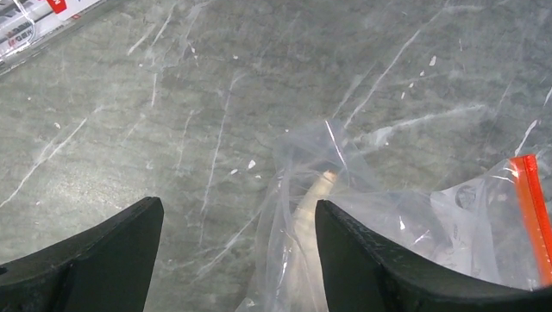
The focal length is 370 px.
Query: Based on this photo, what's the distance between the spot at 435,232 and the spot at 254,158? I need it in metres.
Result: Approximately 0.158 metres.
Query: Based on this photo, what's the distance between the spot at 248,184 and the spot at 509,283? I need it in metres.
Result: Approximately 0.247 metres.
Query: Based on this photo, what's the distance between the spot at 438,177 and the spot at 140,96? I need it in metres.
Result: Approximately 0.223 metres.
